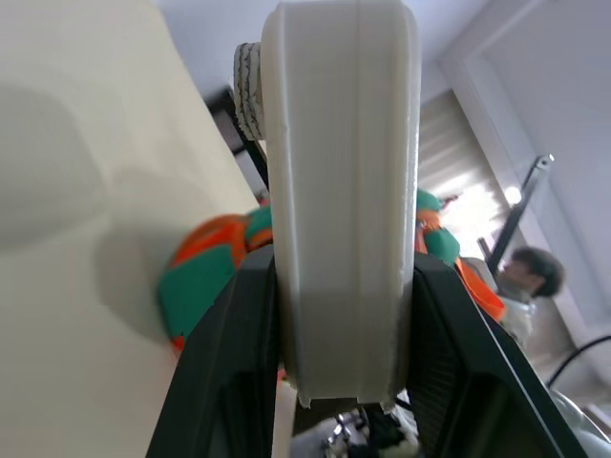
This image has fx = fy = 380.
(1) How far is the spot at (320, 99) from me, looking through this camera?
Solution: 3 inches
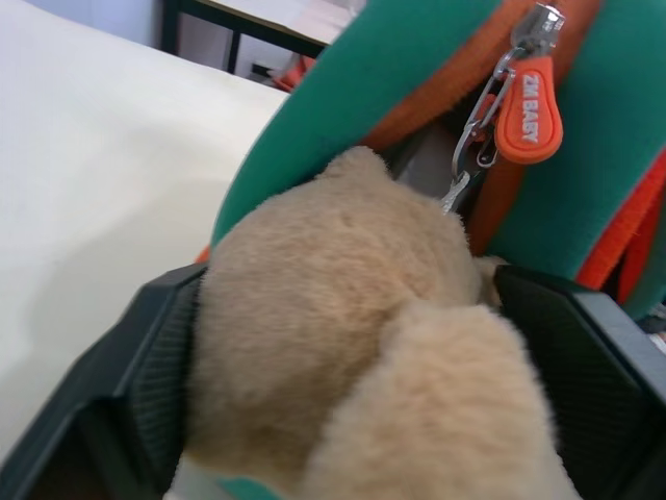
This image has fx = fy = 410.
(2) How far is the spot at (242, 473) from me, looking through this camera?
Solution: 3 inches
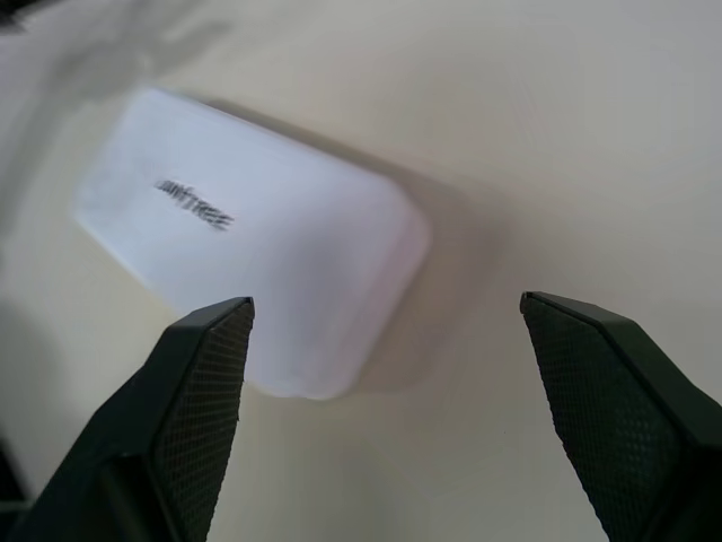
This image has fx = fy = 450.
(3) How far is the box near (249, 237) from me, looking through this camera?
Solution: 6 inches
